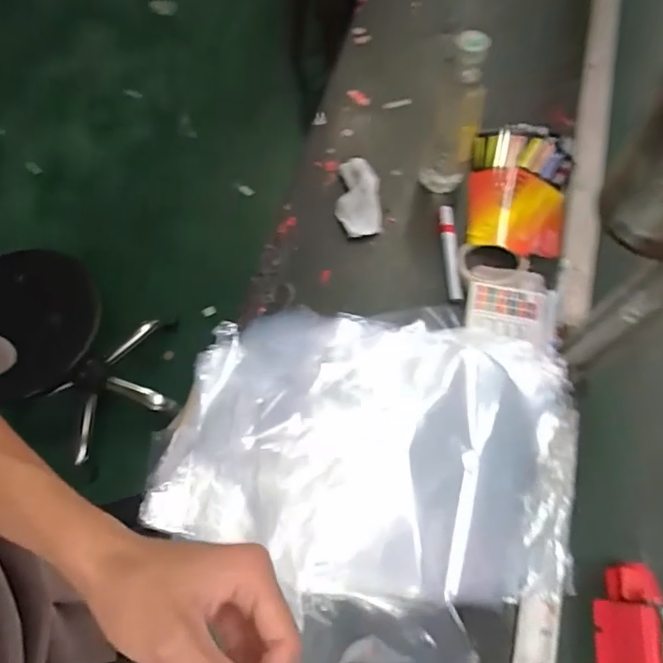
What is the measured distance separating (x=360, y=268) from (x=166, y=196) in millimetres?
1482

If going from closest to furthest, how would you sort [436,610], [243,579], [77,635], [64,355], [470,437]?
[243,579] → [77,635] → [436,610] → [470,437] → [64,355]

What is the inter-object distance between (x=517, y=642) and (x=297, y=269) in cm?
50.2

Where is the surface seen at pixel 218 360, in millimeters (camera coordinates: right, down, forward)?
(-138, 35, 619)

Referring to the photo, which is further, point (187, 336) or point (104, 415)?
point (187, 336)

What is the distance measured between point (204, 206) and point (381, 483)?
5.418ft

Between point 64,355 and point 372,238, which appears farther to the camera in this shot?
point 64,355

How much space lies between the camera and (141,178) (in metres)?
1.908

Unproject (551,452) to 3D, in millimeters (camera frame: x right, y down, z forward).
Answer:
(244, 134, 563)

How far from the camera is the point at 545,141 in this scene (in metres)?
0.738

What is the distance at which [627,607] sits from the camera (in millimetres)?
515

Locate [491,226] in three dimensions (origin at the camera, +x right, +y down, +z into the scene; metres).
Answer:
(0.217, -0.142, 0.691)

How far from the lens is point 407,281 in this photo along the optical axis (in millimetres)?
680

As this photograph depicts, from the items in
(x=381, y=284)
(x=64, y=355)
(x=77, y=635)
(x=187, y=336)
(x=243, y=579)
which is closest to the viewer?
(x=243, y=579)

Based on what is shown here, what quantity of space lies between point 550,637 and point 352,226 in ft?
1.738

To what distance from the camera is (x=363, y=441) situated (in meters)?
0.570

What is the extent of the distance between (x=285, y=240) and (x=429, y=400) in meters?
0.306

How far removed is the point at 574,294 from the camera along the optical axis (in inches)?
26.18

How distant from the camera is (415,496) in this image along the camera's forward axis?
55.0 cm

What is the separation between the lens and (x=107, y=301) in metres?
1.929

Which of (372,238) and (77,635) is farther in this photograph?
(372,238)

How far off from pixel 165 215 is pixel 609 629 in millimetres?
1869

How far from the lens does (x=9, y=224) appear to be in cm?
183.4
